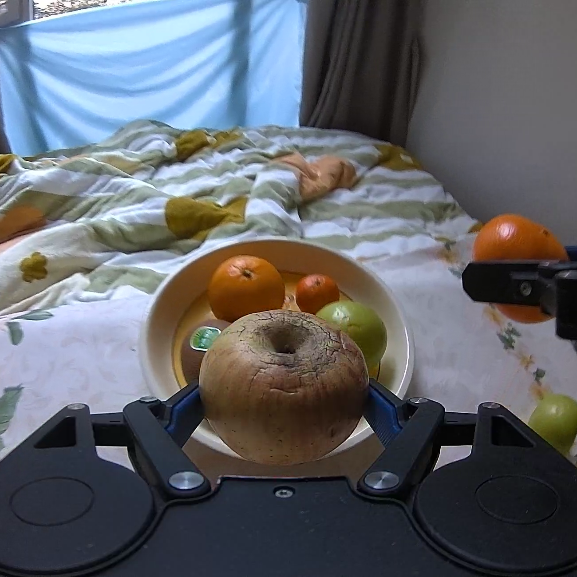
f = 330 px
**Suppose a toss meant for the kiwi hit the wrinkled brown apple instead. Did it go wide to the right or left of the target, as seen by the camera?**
right

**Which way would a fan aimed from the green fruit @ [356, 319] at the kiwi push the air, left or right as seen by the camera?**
left

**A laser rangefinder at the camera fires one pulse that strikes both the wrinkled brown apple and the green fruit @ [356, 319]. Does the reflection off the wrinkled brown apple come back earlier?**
yes

